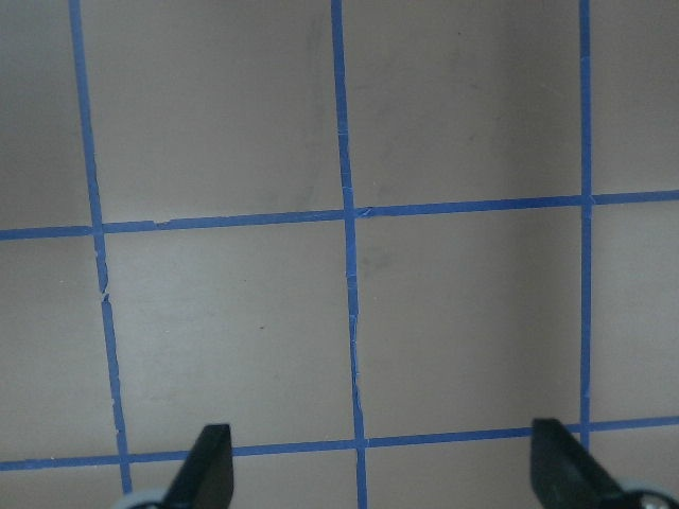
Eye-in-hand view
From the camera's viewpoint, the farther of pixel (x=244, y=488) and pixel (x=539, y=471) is pixel (x=244, y=488).
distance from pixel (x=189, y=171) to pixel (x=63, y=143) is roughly 0.12 m
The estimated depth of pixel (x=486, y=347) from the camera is 0.50 m.
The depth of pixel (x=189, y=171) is 0.47 m.
